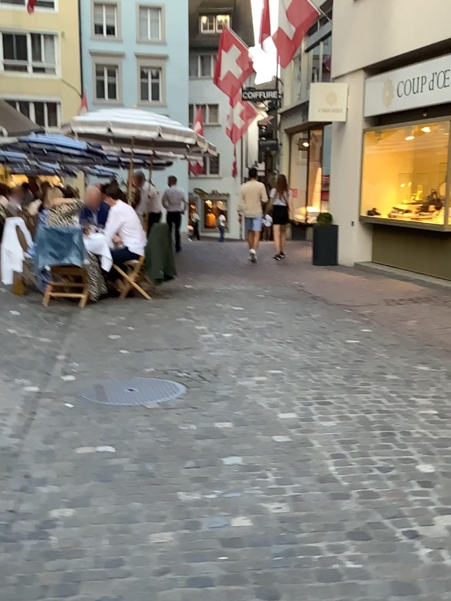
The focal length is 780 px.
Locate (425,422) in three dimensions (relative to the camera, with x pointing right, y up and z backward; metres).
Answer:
(1.14, -0.69, -4.46)

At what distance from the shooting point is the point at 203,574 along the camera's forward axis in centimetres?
269

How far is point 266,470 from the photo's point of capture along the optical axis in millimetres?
3679

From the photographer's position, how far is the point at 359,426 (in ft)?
14.3

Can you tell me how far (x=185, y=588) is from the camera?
258cm

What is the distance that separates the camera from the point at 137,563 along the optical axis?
2.78 metres

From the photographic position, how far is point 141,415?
14.9 feet

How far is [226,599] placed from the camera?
251 centimetres

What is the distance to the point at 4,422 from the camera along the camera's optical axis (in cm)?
435

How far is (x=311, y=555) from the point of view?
2.82 metres
